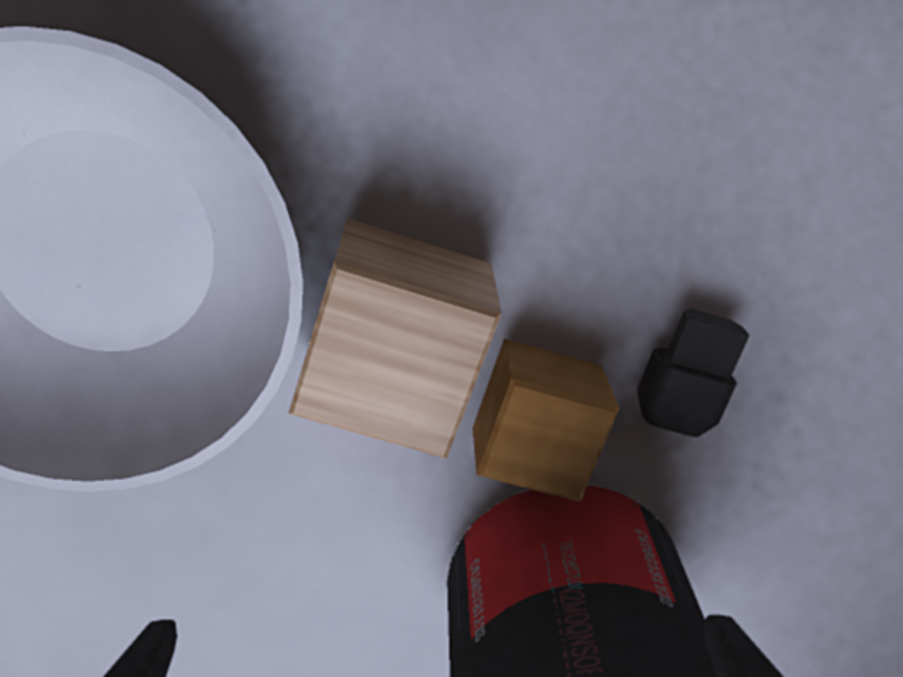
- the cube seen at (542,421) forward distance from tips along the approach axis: 12 centimetres
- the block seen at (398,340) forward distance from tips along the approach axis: 10 centimetres
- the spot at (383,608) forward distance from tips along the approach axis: 15 centimetres
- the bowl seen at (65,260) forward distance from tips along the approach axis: 14 centimetres
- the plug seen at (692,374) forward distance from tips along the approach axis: 13 centimetres
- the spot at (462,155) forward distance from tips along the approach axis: 14 centimetres
